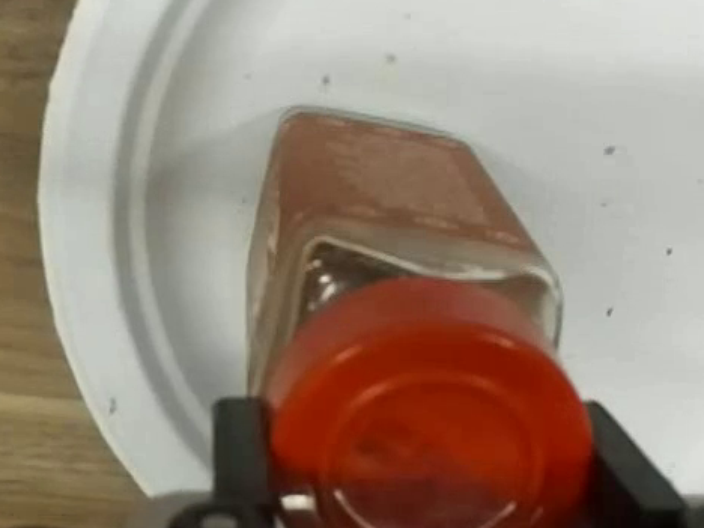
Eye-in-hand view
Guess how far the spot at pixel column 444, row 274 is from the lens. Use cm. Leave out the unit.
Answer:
16.5
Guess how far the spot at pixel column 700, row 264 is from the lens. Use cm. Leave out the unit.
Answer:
26.1
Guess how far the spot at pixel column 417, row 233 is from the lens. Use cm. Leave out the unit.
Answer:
17.0
